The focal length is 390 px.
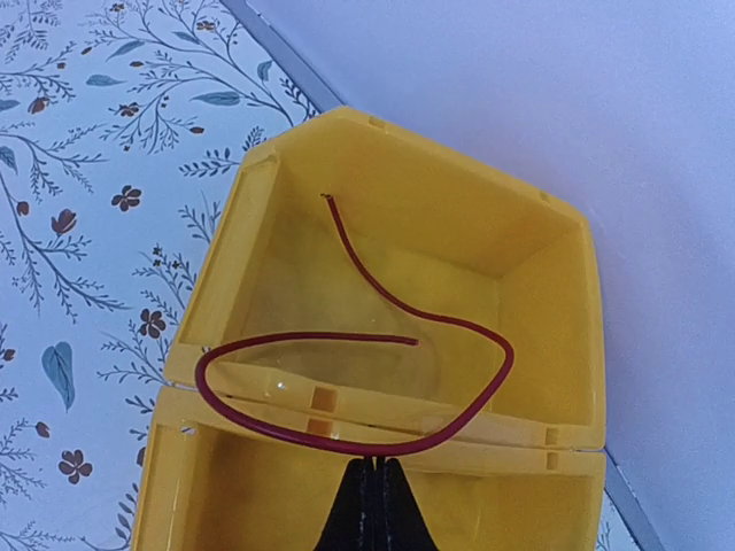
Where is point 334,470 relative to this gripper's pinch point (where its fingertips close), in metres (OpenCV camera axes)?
(-0.018, 0.040, 0.075)

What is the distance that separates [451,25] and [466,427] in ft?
0.661

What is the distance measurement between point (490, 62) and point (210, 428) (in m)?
0.218

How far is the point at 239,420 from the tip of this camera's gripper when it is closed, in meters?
0.038

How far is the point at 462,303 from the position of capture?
22.7cm

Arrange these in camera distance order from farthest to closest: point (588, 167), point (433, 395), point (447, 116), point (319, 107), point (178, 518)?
1. point (319, 107)
2. point (447, 116)
3. point (433, 395)
4. point (588, 167)
5. point (178, 518)

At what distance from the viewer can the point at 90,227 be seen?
17.3cm

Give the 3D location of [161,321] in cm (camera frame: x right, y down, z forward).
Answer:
(-10.1, 2.4, 17.1)

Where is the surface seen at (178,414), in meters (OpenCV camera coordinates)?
(-0.067, 0.050, 0.120)

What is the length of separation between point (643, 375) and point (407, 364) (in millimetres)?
153

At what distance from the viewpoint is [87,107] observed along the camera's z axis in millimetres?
196

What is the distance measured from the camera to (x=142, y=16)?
0.792 ft

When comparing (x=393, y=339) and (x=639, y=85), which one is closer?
(x=639, y=85)

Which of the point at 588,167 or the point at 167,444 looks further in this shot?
the point at 588,167

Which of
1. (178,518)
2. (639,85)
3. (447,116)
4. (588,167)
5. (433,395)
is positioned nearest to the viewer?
(178,518)

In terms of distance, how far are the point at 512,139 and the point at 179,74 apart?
22.6 centimetres

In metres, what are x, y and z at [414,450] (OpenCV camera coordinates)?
(0.012, 0.048, 0.097)

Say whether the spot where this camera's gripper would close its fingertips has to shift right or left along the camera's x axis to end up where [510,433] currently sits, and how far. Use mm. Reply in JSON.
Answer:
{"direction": "right", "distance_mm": 48}

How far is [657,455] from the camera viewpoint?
209mm

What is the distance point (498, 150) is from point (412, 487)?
0.621ft

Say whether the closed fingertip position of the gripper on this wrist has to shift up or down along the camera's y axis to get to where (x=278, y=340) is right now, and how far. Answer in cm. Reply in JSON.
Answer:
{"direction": "up", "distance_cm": 2.0}

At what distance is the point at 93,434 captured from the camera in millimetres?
138

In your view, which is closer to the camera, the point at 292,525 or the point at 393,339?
the point at 292,525

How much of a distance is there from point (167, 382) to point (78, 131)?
16.9 cm

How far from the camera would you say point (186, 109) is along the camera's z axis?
0.723 ft

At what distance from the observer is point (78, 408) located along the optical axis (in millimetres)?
140

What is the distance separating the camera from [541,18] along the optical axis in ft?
0.487
